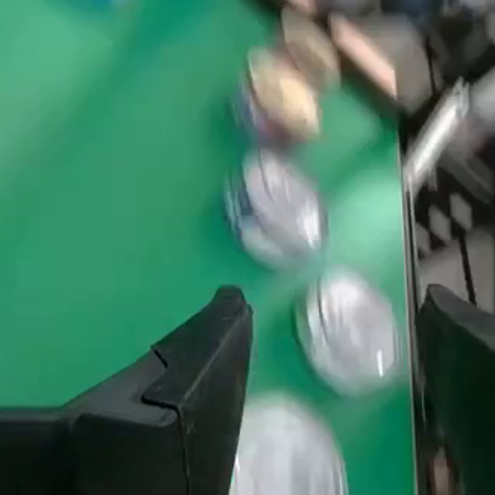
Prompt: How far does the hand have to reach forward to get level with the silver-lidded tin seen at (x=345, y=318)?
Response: About 8.7 in.

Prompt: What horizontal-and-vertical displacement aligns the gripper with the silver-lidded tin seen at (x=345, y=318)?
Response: Right: 1.3 in, down: 5.2 in.

